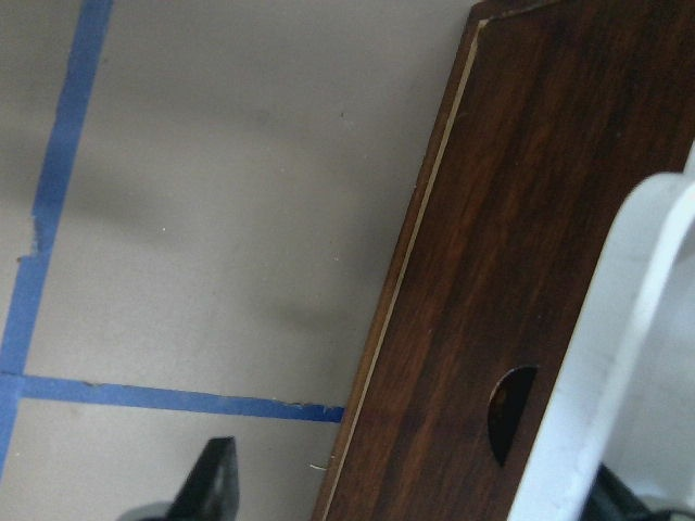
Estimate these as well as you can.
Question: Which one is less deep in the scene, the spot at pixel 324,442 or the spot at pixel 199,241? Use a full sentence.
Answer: Of the spot at pixel 324,442 and the spot at pixel 199,241, the lower depth value goes to the spot at pixel 199,241.

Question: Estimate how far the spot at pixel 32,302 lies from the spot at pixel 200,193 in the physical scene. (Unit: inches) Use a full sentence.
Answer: The segment joining the spot at pixel 200,193 and the spot at pixel 32,302 has a length of 3.2 in.

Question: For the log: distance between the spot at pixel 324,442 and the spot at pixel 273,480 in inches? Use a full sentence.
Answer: The distance separating the spot at pixel 324,442 and the spot at pixel 273,480 is roughly 1.3 in.

